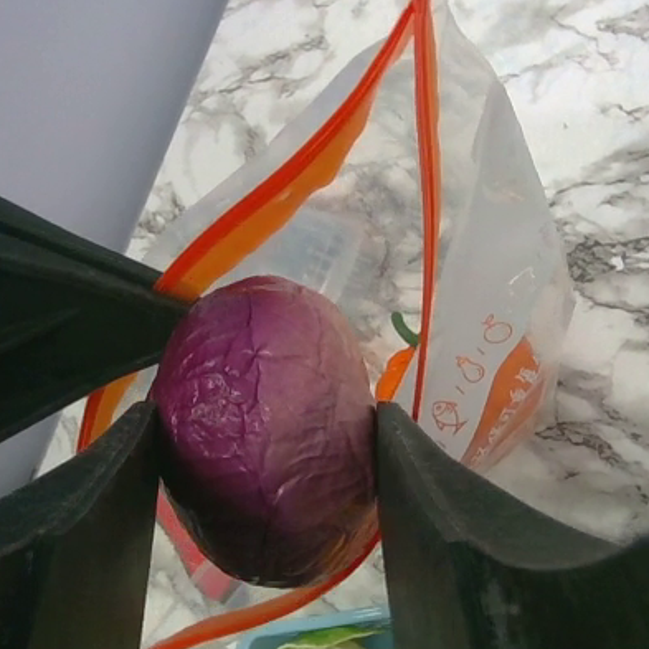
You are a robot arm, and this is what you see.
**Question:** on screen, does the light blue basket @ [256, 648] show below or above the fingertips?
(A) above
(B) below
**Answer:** (B)

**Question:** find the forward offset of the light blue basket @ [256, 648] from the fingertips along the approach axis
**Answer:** 0.5 cm

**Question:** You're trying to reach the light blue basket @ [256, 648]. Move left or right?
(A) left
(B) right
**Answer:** (A)

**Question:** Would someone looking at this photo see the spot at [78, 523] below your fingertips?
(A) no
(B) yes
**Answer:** (B)

